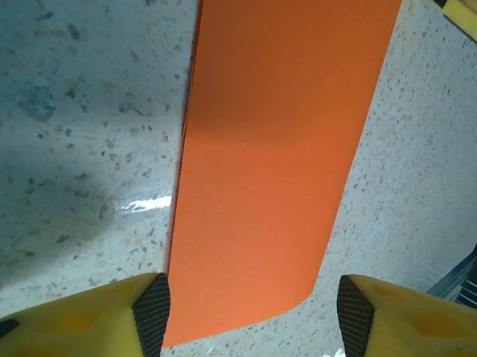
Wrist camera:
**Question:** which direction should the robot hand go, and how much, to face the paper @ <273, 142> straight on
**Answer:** right: 0.8 cm; up: 2.4 cm

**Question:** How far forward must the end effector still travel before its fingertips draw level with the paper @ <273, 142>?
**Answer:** 5.9 cm

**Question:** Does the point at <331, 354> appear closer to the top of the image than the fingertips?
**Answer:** no

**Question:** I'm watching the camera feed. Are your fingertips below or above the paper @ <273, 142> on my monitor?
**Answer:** below

